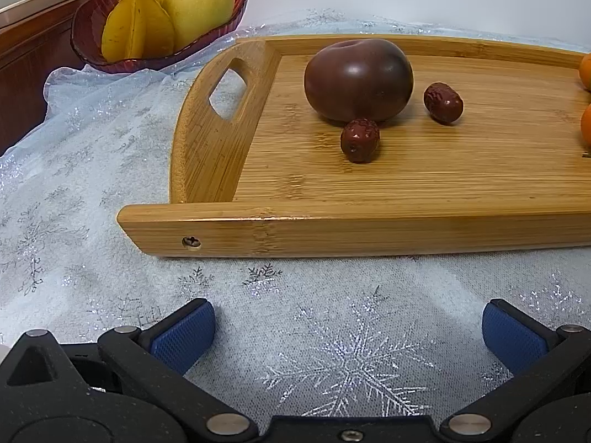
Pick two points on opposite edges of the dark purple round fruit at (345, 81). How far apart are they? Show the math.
Physical size ~ 6.5 cm
Endpoints: (304, 83), (413, 78)
Apparent size = sqrt((413 - 304)**2 + (83 - 78)**2) = 109 px
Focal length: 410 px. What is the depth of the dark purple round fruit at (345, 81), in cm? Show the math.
Depth = focal length * physical size / apparent size = 410 * 6.5 / 109 = 24.4 cm
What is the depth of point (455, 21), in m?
0.644
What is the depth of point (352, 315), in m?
0.154
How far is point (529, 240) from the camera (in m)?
0.169
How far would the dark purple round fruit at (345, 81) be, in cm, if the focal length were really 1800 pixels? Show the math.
Depth = focal length * physical size / apparent size = 1800 * 6.5 / 109 = 107.3 cm
